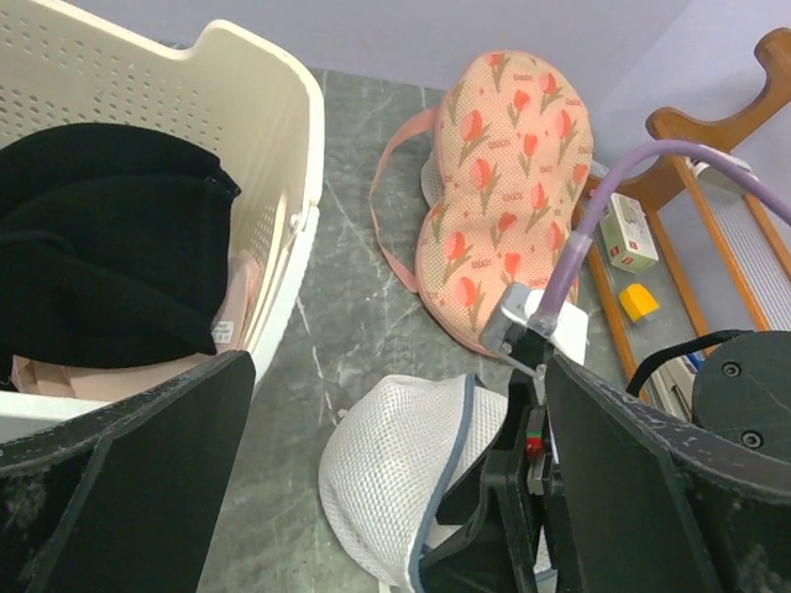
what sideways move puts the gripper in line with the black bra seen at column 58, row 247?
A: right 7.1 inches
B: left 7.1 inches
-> B: left 7.1 inches
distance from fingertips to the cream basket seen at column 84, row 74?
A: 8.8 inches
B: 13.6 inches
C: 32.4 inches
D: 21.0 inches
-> B: 13.6 inches
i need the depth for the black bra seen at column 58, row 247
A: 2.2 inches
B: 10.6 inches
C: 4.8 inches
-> B: 10.6 inches
